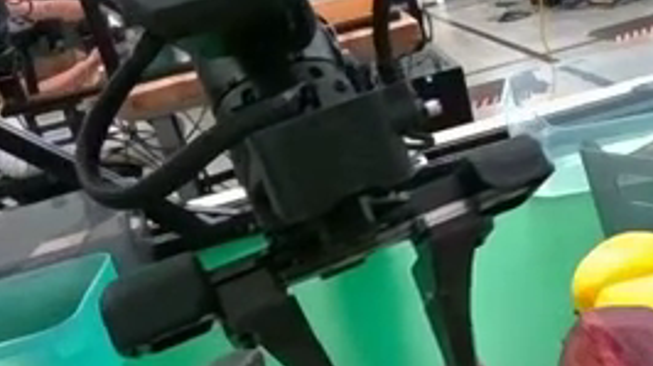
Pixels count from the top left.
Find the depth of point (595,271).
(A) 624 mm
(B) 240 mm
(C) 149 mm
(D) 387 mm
D
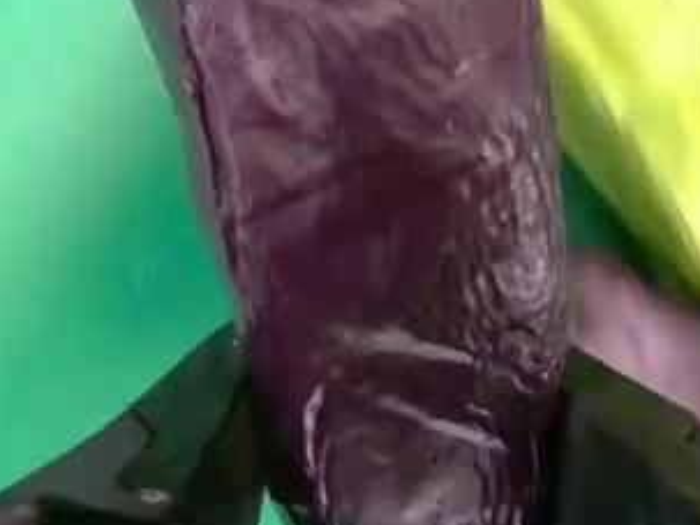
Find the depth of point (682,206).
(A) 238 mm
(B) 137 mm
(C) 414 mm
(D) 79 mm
B
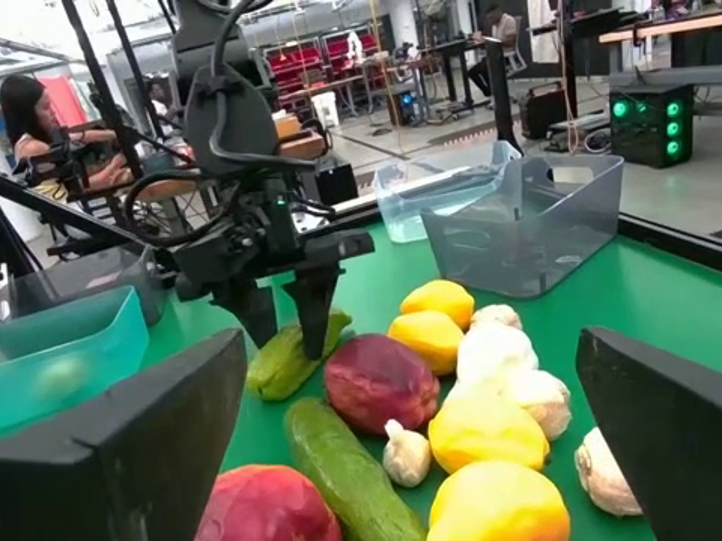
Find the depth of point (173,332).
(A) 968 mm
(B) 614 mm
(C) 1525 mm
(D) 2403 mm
B
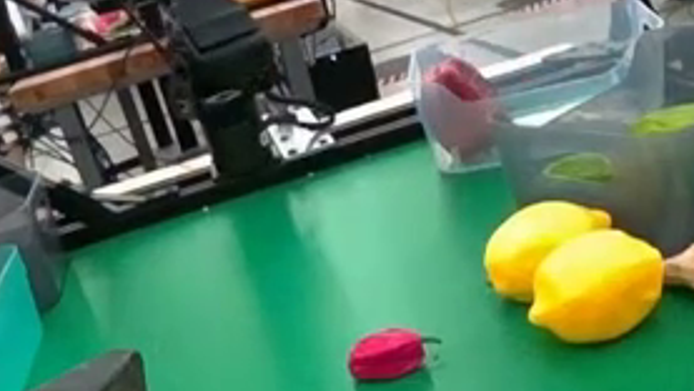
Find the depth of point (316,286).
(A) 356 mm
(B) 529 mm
B
